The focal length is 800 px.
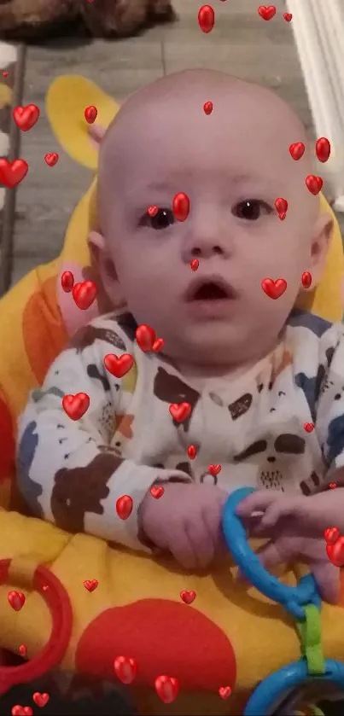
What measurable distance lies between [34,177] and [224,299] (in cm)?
46

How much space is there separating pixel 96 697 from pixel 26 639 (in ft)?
0.19

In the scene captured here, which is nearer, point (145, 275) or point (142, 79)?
point (145, 275)

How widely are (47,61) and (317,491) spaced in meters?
0.67

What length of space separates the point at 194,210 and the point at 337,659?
11.4 inches

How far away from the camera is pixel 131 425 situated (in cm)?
57

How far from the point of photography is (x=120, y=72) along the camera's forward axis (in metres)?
0.89

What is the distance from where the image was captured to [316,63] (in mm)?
939

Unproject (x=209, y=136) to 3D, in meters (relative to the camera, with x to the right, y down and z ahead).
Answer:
(0.03, -0.15, 0.54)

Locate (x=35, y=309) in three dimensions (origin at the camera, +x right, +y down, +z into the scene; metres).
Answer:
(-0.11, -0.04, 0.66)

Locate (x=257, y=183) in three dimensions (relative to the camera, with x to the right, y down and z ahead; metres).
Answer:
(0.06, -0.12, 0.54)

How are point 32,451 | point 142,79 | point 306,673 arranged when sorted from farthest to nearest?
point 142,79
point 32,451
point 306,673

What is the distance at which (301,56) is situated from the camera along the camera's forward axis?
936 millimetres

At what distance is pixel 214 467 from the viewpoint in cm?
55

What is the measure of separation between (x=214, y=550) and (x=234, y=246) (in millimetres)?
196

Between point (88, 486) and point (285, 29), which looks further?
point (285, 29)

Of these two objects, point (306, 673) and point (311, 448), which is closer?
point (306, 673)

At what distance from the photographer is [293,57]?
3.05 ft

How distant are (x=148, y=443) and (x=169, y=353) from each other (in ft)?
0.22

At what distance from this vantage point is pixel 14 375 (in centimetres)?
63

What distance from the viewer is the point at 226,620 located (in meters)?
0.47

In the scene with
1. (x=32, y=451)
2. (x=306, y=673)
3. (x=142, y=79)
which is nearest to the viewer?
(x=306, y=673)

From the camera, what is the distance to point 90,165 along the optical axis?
28.5 inches
